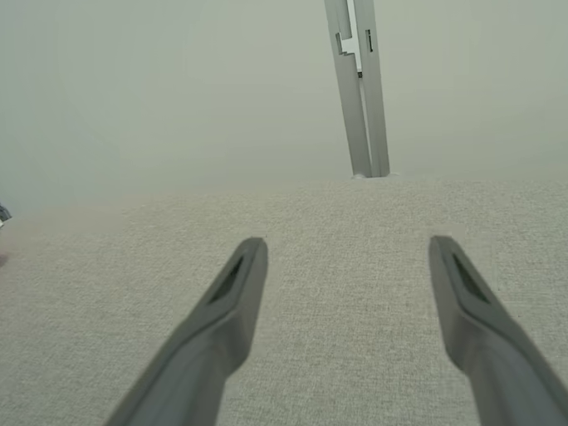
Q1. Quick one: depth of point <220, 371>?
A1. 7.9 centimeters.

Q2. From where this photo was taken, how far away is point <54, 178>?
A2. 109.3 centimeters.

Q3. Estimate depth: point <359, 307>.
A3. 27.8 centimeters.

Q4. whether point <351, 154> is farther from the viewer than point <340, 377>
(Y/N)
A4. Y.

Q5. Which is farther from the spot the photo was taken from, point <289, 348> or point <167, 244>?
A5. Point <167, 244>.

